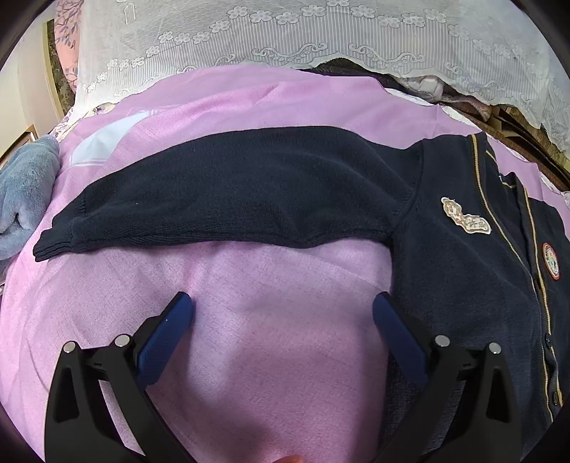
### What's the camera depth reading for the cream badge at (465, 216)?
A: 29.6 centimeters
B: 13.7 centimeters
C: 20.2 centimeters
B

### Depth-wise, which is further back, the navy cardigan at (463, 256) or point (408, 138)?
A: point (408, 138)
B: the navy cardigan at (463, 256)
A

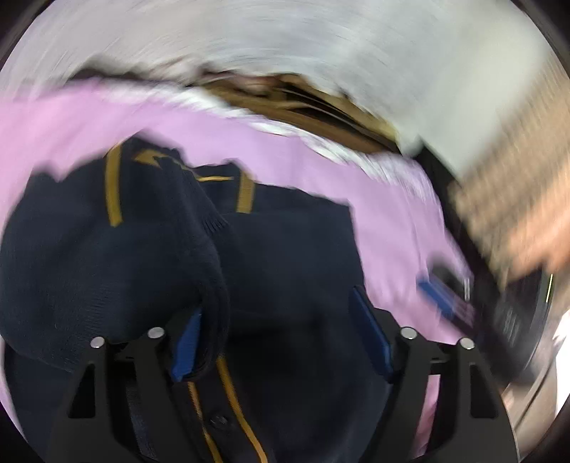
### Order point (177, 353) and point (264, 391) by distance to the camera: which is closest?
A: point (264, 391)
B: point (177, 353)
B

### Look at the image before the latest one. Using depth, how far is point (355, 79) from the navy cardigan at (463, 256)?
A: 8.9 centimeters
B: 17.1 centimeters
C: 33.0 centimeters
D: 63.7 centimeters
C

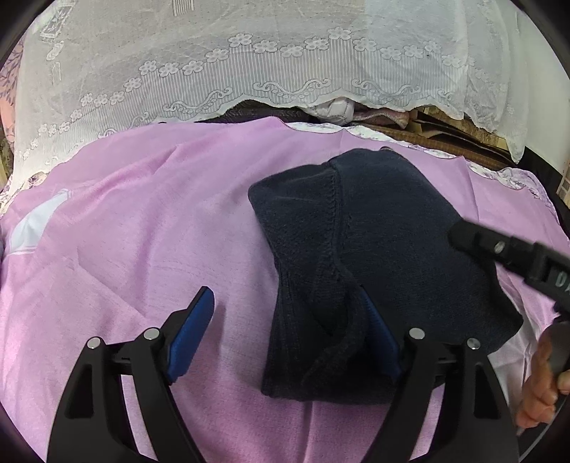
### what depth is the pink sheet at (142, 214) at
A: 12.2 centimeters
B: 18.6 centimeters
B

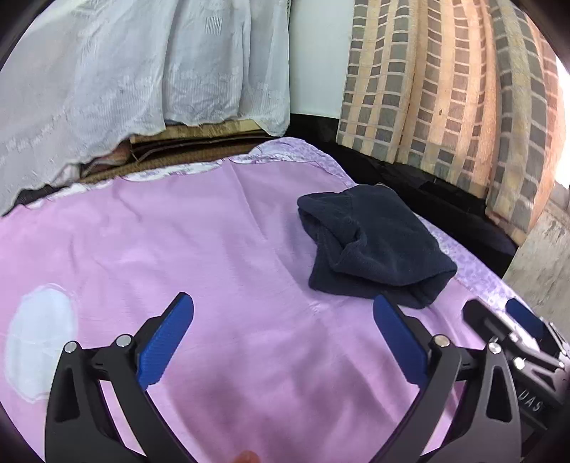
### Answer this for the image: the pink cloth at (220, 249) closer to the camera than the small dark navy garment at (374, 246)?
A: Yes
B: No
B

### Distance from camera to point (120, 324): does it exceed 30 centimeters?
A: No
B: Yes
A

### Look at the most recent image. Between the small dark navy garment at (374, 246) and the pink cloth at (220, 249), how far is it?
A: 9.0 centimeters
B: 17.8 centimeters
B

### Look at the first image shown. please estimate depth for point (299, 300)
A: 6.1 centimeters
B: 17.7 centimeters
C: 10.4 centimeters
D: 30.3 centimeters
C

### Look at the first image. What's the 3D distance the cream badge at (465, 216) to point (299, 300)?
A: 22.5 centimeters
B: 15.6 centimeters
B

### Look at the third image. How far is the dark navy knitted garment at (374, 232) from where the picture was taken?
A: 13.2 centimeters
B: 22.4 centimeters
A

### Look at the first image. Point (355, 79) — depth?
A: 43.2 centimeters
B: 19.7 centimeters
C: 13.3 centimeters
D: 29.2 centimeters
D

